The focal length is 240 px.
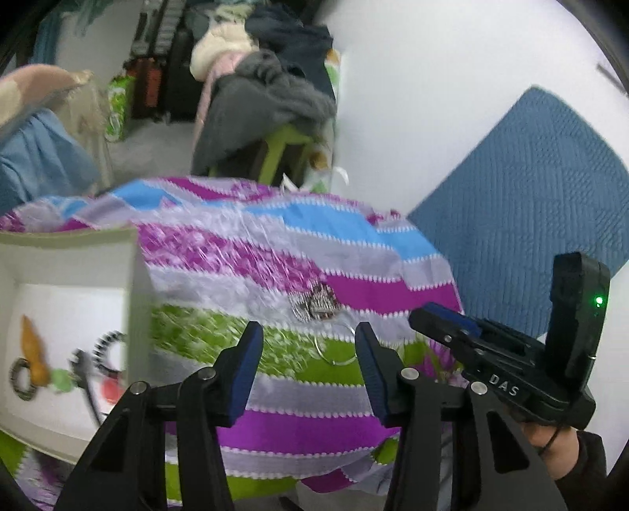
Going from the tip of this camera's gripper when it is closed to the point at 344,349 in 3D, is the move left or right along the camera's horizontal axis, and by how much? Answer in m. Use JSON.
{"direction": "right", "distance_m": 0.046}

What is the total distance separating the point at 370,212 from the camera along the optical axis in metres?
0.49

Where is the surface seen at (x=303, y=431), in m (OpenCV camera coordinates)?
(-0.006, 0.176, 0.211)

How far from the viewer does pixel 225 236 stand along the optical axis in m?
0.30

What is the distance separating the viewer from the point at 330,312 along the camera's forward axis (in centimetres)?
32.0

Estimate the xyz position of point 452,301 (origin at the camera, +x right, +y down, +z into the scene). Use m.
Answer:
(0.253, 0.066, 0.370)

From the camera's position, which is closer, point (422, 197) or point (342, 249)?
point (342, 249)

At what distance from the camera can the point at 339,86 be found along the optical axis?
0.77 metres

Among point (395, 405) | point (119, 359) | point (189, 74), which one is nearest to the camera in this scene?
point (395, 405)

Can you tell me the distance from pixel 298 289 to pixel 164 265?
17.7 cm

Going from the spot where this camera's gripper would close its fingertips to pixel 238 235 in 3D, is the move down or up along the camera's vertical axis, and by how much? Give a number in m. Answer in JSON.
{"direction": "up", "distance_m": 0.074}

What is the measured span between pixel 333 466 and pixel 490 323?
223mm

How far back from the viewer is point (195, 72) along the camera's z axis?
2.558ft

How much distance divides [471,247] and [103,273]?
53.3 centimetres

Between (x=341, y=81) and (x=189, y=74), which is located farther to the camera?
(x=189, y=74)

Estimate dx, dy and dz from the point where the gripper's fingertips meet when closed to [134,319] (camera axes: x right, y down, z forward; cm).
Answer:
(-12.6, 0.5, 0.7)

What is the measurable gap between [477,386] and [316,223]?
0.34m

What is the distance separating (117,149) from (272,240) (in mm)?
1221

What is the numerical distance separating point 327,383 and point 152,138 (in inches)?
56.68

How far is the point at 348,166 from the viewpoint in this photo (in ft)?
2.53

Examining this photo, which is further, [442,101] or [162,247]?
[442,101]

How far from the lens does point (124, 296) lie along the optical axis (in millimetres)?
212

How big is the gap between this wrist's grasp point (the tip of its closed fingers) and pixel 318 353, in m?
0.17

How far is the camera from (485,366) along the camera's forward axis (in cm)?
10.3

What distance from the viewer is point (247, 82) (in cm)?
53.9

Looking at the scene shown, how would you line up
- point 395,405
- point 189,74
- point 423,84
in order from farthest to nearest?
point 189,74 > point 423,84 > point 395,405

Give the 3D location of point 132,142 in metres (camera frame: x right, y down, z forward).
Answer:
(-0.958, -0.656, 0.927)
